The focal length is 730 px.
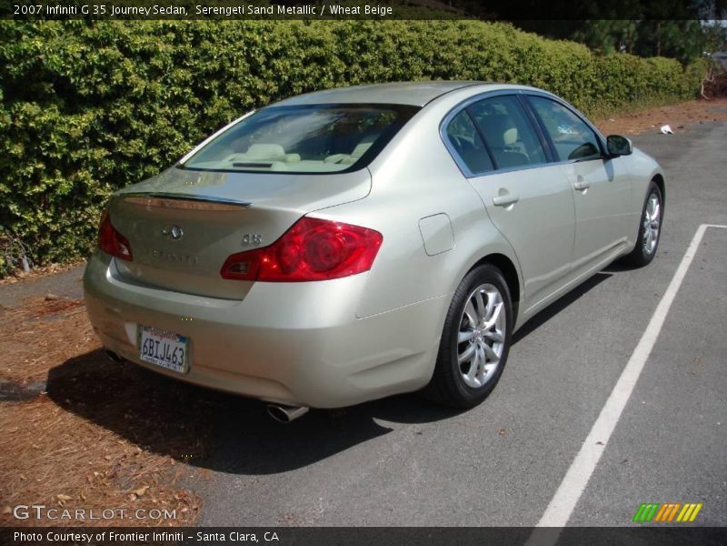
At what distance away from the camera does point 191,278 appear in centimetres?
322

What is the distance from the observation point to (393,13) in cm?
1259

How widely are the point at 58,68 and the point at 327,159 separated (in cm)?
352

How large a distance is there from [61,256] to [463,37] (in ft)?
31.6

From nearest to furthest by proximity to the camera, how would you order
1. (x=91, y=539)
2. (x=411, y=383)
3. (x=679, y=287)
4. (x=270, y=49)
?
(x=91, y=539) → (x=411, y=383) → (x=679, y=287) → (x=270, y=49)

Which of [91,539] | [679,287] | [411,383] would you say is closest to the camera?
[91,539]

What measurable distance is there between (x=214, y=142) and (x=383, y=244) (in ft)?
5.60

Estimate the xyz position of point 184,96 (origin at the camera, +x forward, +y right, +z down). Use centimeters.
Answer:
(734, -180, -178)

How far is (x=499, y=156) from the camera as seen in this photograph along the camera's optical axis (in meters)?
4.18

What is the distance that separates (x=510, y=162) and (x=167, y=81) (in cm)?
420

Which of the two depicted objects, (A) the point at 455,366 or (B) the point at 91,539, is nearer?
(B) the point at 91,539

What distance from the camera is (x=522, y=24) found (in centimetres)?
2528

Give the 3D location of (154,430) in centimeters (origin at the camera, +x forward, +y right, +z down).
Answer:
(370, -107, 80)

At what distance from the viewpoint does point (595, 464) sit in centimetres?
328

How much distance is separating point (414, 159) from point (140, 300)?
147 centimetres

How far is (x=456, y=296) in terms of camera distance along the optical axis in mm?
3484

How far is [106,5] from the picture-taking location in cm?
662

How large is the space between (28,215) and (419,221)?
4254 mm

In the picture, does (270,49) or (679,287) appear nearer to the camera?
(679,287)

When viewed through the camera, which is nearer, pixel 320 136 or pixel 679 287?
pixel 320 136

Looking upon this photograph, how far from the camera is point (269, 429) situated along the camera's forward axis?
3.73m

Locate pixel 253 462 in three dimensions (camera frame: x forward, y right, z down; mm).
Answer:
(3410, -518, 889)

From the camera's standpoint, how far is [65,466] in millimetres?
3365
